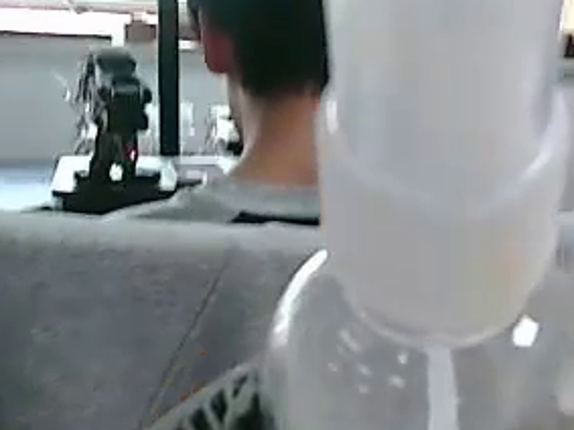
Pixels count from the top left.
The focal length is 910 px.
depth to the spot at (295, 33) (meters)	0.744
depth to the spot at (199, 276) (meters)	0.557
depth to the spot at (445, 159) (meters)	0.092
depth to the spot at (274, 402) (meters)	0.115
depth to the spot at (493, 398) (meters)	0.103
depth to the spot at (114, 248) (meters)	0.555
